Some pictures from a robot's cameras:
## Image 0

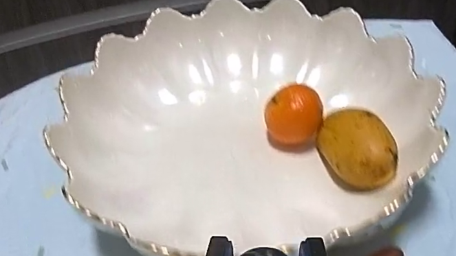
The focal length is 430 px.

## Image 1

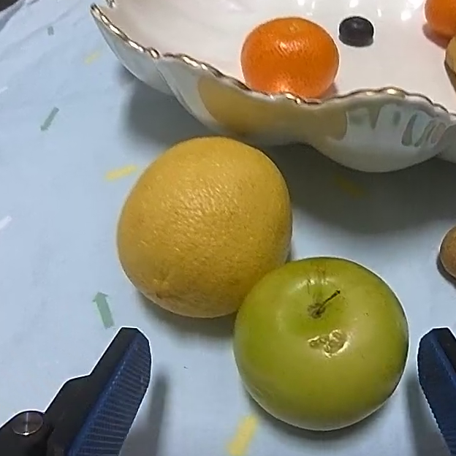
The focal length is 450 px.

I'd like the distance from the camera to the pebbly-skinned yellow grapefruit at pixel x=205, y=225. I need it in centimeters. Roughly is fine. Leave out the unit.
12
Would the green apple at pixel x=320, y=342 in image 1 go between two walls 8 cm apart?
Yes
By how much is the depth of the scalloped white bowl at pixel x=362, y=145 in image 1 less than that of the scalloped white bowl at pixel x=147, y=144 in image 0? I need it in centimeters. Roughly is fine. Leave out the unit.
19
